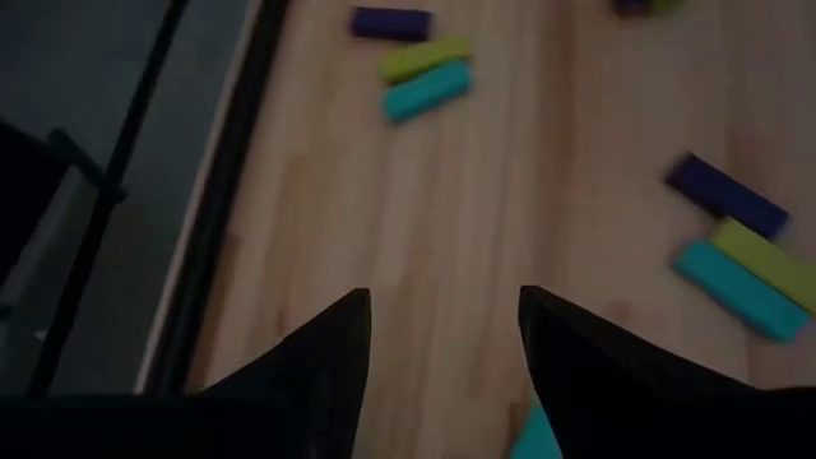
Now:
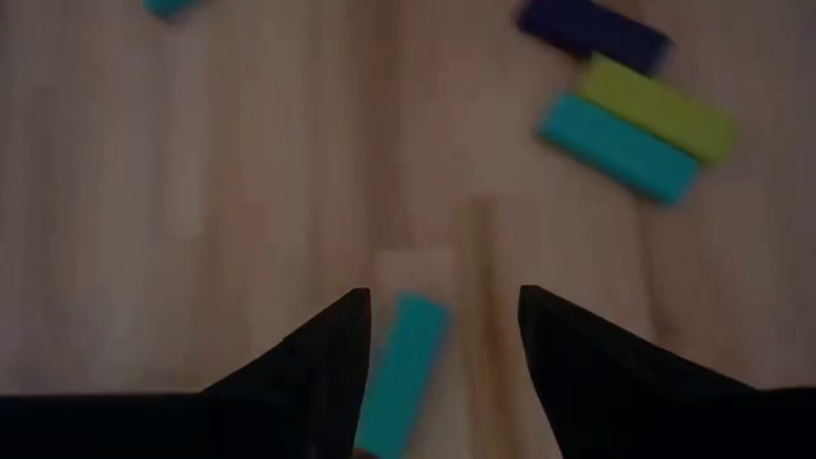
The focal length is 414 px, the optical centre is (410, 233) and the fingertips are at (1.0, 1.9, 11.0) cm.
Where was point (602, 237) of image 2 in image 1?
[717, 354]
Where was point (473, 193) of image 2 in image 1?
[617, 298]
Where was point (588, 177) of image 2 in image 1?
[709, 306]
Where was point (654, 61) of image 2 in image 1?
[777, 230]
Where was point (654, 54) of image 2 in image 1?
[778, 225]
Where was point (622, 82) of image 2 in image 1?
[747, 240]
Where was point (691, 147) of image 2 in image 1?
[801, 300]
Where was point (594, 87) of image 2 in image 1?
[723, 240]
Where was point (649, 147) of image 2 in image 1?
[766, 295]
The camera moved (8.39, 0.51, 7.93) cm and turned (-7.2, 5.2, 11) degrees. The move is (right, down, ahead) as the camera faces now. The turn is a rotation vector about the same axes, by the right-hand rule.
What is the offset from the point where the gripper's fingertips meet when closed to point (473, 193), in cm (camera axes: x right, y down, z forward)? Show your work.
In image 1: (617, 298)
Lens distortion: small
Without the rotation = (617, 298) rotated by (7.2, -5.2, -11) degrees = (574, 209)
Shift in x = 574 − 473 = 101 px
Pixels from centre = 574 − 410 = 164 px
Depth = (focal length × move right − pixels from centre × move ahead) / shift = (414 × 8.39 − 164 × 7.93) / 101 = (3473.46 − 1300.52) / 101 = 2172.94 / 101 = 21.5 cm
Right of the camera = (x − centre x) × depth / focal length = (473 − 410) × 21.5 / 414 = 3.3 cm
Down from the camera = (y − centre y) × depth / focal length = (193 − 233) × 21.5 / 414 = -2.1 cm
Offset = (right, down, depth) − fingertips = (3.3, -2.1, 21.5) − (1.0, 1.9, 11.0) = (2.3, -4.0, 10.5) cm
Between the fingers? no
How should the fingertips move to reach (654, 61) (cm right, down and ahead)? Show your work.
In image 1: (777, 230)
Lens distortion: small
Without the rotation = (777, 230) rotated by (7.2, -5.2, -11) degrees = (709, 117)
Shift in y = 117 − 61 = 56 px
Pixels from centre = 117 − 233 = -116 px
Depth = (focal length × move down − pixels from centre × move ahead) / shift = (414 × 0.51 − (-116) × 7.93) / 56 = (211.14 − (-919.88)) / 56 = 1131.02 / 56 = 20.2 cm
Right of the camera ≈ 12.1 cm
Down from the camera ≈ -8.5 cm
Offset = (right, down, depth) − fingertips = (12.1, -8.5, 20.2) − (1.0, 1.9, 11.0) = (11.1, -10.4, 9.2) cm
Between the fingers? no
